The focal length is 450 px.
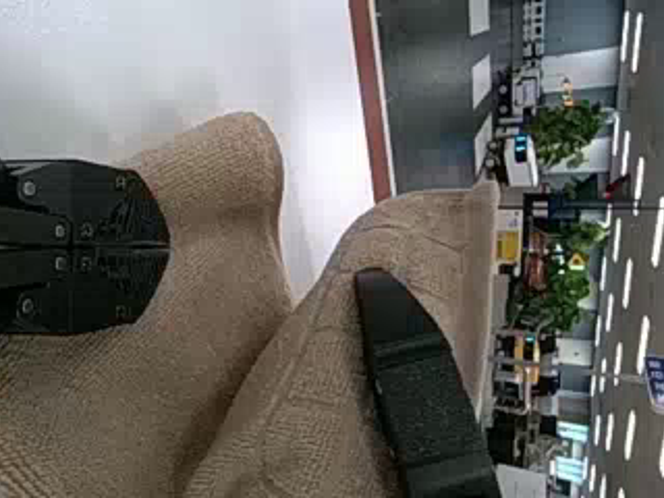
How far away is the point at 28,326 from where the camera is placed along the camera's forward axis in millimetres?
145

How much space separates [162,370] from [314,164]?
0.23 meters

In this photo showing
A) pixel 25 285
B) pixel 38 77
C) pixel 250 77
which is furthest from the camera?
pixel 250 77

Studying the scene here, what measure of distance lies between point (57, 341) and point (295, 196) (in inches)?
8.44

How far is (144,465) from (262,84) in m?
0.25

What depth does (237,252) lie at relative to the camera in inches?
9.76

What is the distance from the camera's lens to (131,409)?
0.20m

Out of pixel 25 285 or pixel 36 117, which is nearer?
pixel 25 285

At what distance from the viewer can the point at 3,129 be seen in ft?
0.56

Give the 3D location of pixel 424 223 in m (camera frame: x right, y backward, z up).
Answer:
(0.048, -0.237, 0.014)

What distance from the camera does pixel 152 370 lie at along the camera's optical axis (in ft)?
0.67

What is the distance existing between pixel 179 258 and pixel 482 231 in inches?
5.92

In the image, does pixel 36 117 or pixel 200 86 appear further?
pixel 200 86

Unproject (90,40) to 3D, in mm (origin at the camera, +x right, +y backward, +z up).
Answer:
(-112, -201, 96)

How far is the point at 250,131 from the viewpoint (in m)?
0.24

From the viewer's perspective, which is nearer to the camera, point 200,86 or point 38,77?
point 38,77

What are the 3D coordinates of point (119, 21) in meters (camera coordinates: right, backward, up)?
(-0.103, -0.212, 0.111)

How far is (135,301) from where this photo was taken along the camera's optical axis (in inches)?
7.25

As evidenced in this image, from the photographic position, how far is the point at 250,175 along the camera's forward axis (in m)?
0.24

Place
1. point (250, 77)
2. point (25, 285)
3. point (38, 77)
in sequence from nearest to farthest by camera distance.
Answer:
point (25, 285) < point (38, 77) < point (250, 77)

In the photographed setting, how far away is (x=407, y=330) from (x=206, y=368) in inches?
4.47

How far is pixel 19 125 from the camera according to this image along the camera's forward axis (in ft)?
0.58
